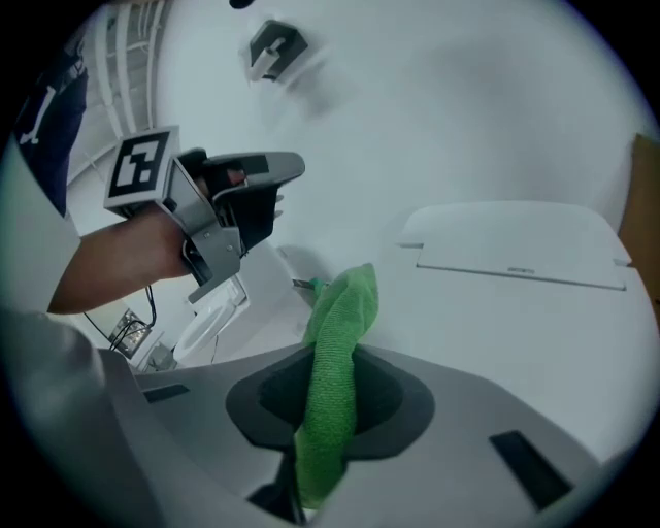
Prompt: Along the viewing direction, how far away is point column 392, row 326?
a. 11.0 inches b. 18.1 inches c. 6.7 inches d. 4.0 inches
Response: c

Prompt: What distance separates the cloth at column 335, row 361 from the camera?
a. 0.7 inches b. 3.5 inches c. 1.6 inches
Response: b

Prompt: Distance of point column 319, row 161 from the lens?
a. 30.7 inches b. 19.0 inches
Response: b

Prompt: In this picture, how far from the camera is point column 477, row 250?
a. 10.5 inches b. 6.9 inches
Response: b

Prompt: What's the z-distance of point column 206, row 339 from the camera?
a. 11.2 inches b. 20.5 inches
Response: b

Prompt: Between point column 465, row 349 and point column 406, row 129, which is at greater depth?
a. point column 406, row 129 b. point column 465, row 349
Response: a

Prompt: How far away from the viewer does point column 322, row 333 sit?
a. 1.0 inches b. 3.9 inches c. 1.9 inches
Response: b

